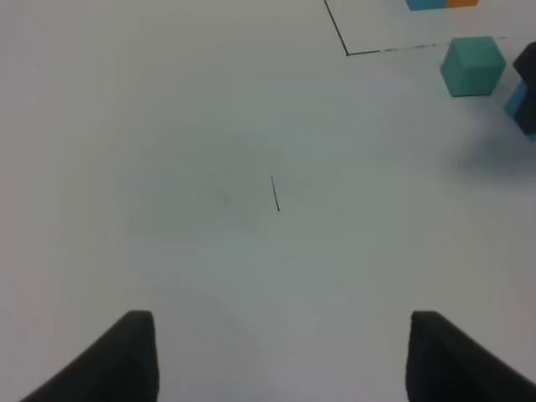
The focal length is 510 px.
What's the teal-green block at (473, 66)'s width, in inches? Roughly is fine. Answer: 2
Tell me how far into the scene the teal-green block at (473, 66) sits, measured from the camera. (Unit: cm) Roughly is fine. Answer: 44
